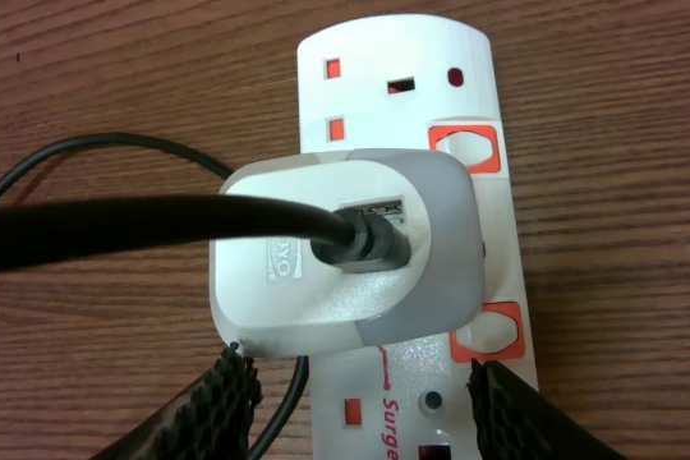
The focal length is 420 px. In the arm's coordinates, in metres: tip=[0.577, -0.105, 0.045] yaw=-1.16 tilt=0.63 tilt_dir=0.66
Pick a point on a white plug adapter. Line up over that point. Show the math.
White plug adapter: pixel (295, 307)
Spot straight below the gripper: (385, 365)
Gap right in the picture ≈ -0.016 m
Gap up in the picture ≈ 0.017 m
Picture right, in the arm's axes = (cos(yaw), sin(yaw)) = (cos(-1.16), sin(-1.16)) = (0.399, -0.917)
Picture up, in the arm's axes = (-sin(yaw), cos(yaw)) = (0.917, 0.399)
Move = gap right * picture right + gap up * picture up = -0.016 * (0.399, -0.917) + 0.017 * (0.917, 0.399) = (0.009, 0.021) m
New position = tip + move = (0.577, -0.105) + (0.009, 0.021) = (0.586, -0.084) m
Distance to move = sqrt(0.009^2 + 0.021^2) = 0.023 m
Lined up already (within 0.02 m)? 0.023 >= 0.02, so no
